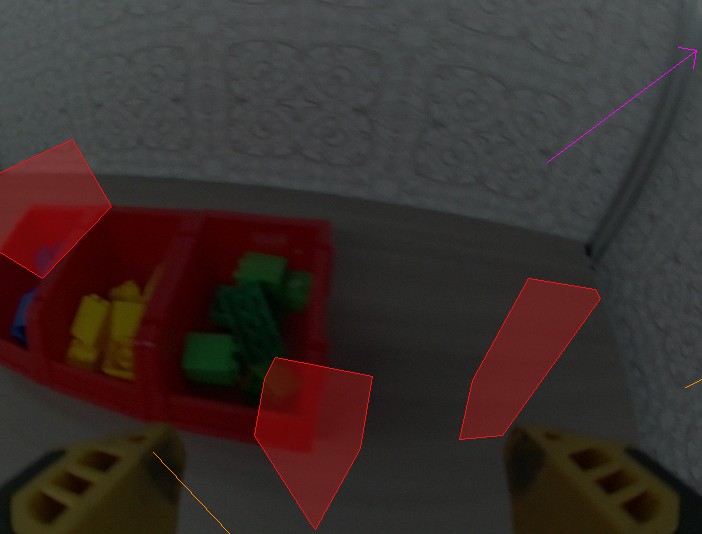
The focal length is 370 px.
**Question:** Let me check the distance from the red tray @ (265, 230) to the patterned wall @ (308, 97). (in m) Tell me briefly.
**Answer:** 0.195 metres or so.

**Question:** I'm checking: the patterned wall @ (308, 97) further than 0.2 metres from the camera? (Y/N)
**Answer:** Y.

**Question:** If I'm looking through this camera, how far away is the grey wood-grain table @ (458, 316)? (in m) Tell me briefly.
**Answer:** Around 0.356 metres.

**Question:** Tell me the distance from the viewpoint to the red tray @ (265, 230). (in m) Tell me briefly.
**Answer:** I'd estimate 0.309 metres.

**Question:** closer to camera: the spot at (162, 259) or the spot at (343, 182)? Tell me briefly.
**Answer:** The nearer one is the spot at (162, 259).

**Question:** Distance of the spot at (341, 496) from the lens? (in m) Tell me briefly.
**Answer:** 0.229 metres.

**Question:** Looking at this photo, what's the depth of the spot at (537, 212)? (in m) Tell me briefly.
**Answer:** Its depth is about 0.479 metres.

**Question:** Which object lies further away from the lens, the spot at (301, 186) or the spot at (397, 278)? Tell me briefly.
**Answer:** The spot at (301, 186), I'd say.

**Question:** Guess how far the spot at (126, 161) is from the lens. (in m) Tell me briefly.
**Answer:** 0.479 metres from the camera.

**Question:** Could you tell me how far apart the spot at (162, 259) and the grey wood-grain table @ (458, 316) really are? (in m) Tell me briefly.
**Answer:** Close to 0.304 metres.

